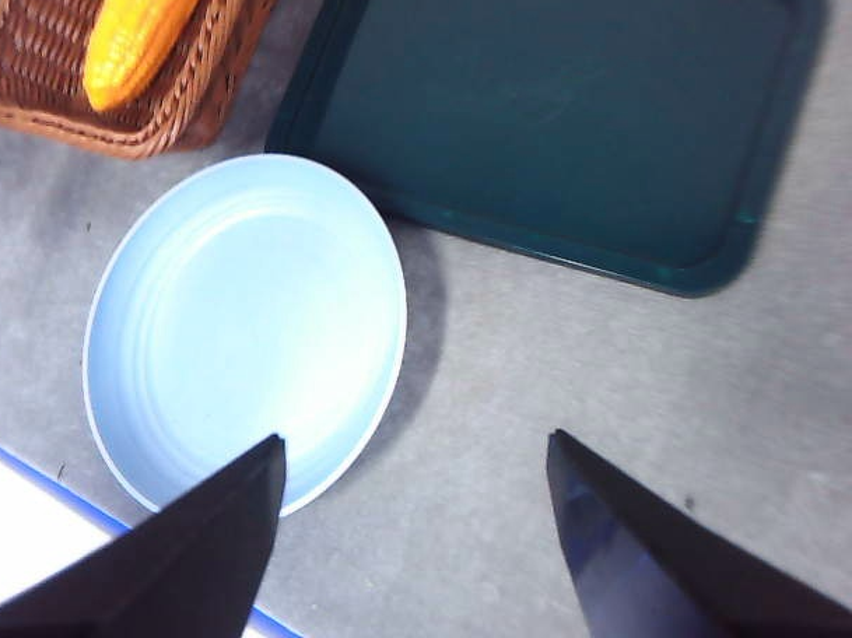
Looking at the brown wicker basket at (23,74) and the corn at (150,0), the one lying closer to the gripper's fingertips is the corn.
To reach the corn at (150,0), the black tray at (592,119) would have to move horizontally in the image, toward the left.
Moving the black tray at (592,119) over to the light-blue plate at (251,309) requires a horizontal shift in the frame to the left.
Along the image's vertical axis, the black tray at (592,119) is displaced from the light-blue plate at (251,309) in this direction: up.
